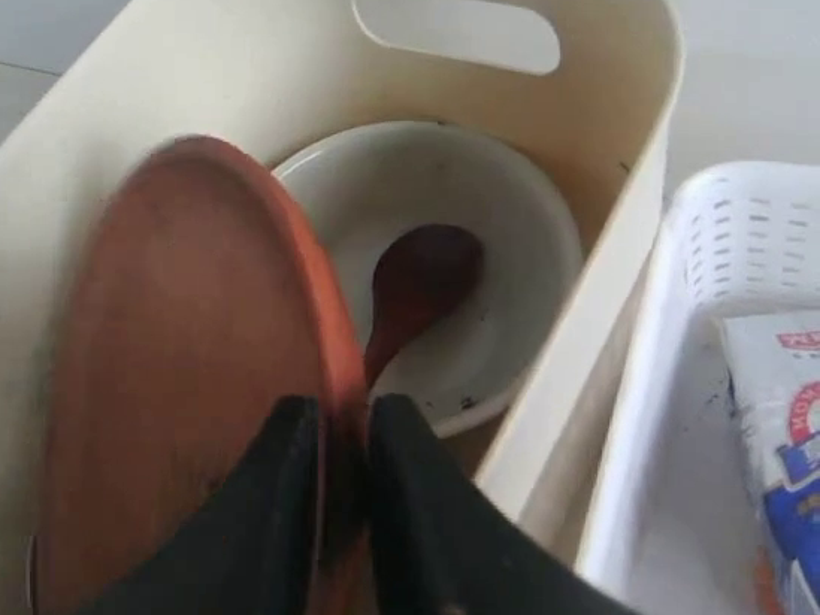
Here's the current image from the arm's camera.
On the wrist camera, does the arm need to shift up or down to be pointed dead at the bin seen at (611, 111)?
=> Up.
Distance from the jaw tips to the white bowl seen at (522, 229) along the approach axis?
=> 150 mm.
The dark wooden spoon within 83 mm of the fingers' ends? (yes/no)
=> No.
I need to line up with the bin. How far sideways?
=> 80 mm right.
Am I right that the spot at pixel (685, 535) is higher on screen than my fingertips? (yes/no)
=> No.
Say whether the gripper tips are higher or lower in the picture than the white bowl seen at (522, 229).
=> Lower.
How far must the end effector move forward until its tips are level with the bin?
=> 115 mm.
